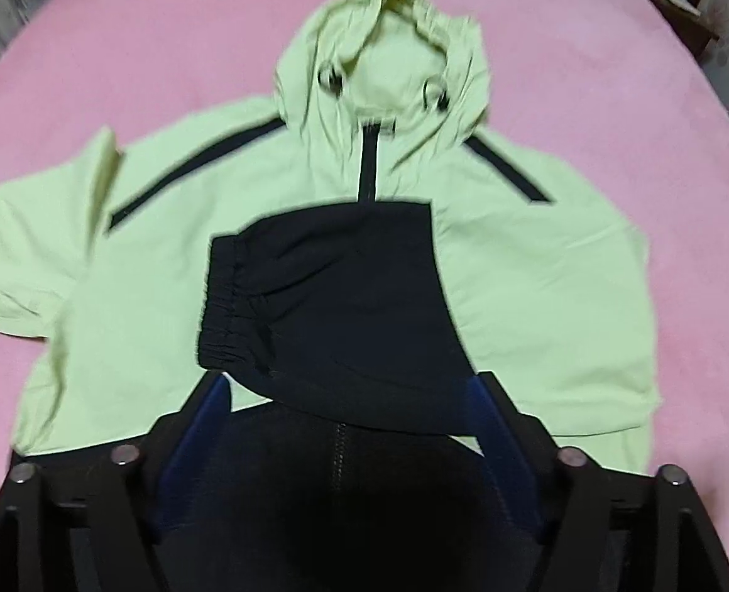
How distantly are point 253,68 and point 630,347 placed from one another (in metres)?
0.515

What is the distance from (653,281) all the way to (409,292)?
0.272m

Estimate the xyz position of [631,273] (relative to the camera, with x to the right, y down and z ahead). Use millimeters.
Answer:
(260, -19, 315)

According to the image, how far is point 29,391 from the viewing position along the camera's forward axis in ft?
0.800

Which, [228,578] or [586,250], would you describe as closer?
[228,578]

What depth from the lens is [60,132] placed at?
1.243 ft

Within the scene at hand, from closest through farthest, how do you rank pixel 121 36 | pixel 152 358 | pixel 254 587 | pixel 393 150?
pixel 254 587 → pixel 152 358 → pixel 393 150 → pixel 121 36

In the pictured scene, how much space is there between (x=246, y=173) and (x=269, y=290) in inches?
4.82

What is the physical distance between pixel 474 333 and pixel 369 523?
0.162 metres

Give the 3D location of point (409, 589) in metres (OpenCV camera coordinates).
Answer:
(0.033, 0.197, 0.206)

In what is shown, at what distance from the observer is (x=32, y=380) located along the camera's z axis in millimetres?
248

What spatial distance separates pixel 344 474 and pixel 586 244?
29.1 cm

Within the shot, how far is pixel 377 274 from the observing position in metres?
0.310

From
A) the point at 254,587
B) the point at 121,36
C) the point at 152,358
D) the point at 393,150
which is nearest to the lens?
the point at 254,587

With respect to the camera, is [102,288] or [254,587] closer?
[254,587]

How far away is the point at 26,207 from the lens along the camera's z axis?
32.1 cm

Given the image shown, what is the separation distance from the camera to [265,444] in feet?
0.835

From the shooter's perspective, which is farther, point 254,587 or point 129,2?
point 129,2

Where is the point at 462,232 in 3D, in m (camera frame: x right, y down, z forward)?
(0.085, -0.055, 0.329)

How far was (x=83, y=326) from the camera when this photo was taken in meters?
0.272

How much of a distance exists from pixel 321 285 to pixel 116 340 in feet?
0.583

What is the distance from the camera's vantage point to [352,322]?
29.5cm

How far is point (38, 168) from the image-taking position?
1.163ft
